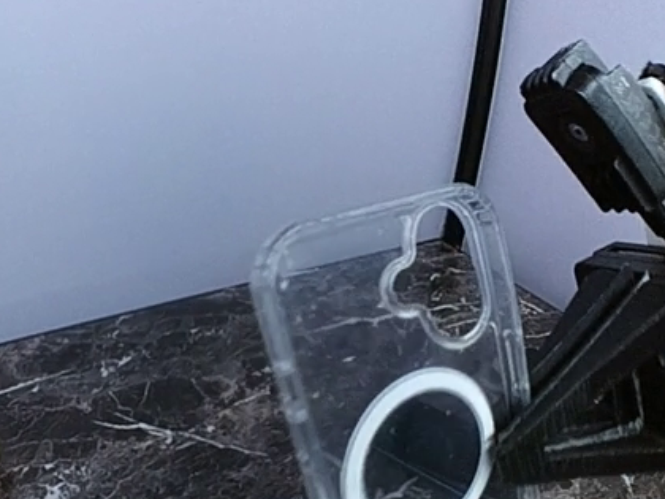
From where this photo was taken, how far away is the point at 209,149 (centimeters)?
65.7 cm
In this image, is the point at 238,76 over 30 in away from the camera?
No
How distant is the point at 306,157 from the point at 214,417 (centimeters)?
39.3 cm
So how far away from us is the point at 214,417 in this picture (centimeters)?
49.5 cm
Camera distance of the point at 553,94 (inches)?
6.3 in
